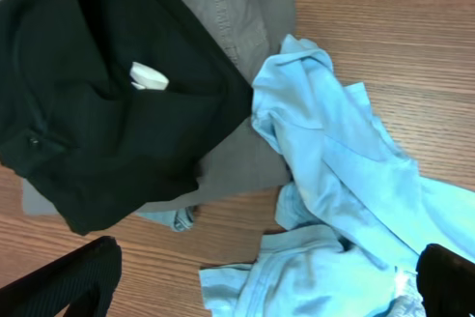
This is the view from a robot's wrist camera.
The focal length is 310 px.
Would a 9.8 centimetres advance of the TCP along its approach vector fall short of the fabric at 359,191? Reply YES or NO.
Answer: YES.
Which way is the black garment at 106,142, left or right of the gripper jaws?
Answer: left
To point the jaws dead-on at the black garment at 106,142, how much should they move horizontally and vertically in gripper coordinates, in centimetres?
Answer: left by 13.4 / down by 3.9
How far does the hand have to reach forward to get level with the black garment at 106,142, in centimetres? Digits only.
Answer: 15.8
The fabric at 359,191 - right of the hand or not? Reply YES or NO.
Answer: YES.
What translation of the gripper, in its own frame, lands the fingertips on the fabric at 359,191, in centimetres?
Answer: right by 8.6 / down by 10.3 / forward by 18.1
